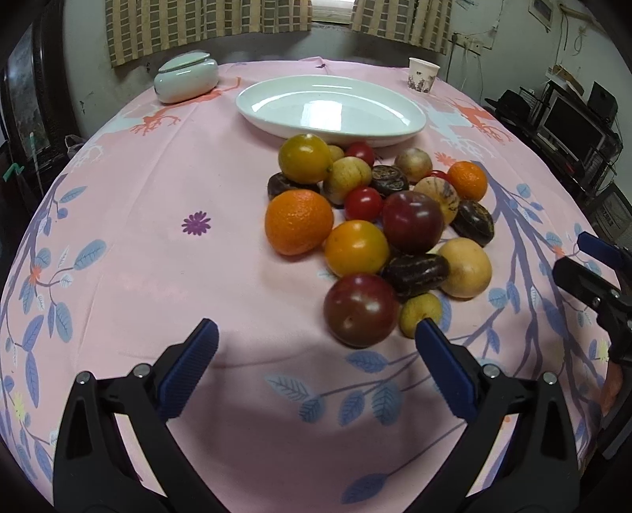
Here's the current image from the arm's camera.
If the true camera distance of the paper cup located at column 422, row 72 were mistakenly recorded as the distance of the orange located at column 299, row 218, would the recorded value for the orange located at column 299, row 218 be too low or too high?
Too high
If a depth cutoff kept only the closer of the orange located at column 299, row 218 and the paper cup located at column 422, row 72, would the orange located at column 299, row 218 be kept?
Yes
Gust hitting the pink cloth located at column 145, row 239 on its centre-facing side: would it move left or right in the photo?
Left
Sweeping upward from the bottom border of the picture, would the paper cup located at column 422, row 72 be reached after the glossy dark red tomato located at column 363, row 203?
Yes
